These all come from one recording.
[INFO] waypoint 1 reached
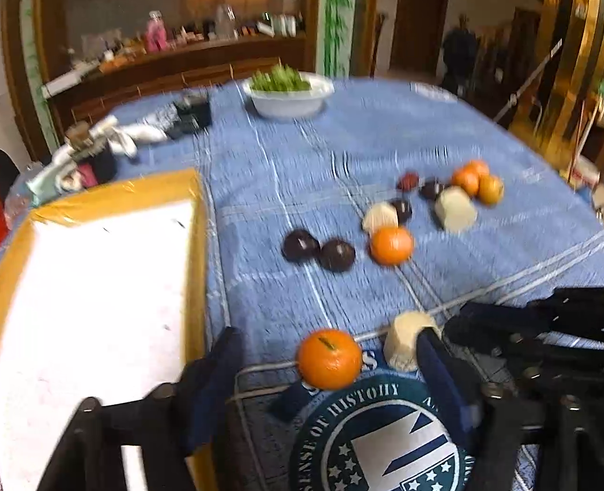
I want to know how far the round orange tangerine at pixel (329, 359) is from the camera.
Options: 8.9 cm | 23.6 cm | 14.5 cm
14.5 cm
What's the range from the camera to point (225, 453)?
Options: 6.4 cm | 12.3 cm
12.3 cm
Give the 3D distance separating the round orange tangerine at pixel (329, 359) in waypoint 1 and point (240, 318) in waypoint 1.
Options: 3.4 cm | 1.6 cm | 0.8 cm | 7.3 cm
7.3 cm
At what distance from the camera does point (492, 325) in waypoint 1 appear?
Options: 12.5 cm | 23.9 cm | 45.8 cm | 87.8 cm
12.5 cm
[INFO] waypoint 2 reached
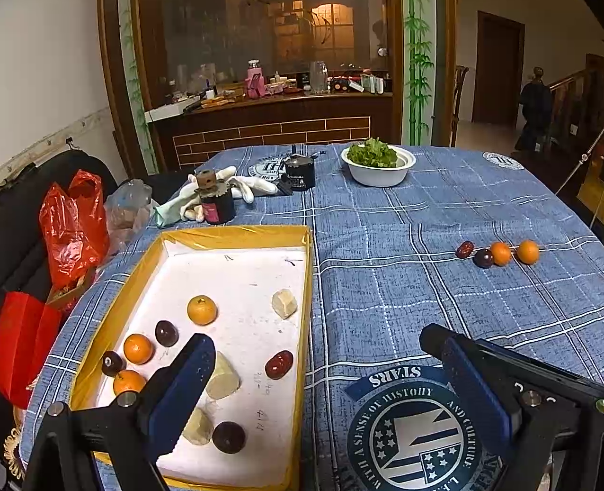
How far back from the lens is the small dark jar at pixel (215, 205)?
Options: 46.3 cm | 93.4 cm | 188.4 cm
46.3 cm
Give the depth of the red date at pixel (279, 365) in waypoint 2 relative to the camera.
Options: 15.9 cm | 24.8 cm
24.8 cm
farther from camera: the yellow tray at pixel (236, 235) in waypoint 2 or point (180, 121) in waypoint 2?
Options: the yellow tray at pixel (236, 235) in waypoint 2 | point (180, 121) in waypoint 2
point (180, 121) in waypoint 2
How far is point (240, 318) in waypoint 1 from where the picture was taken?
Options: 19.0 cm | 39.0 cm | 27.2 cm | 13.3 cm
19.0 cm
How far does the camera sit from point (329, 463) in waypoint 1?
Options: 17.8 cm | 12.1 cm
12.1 cm
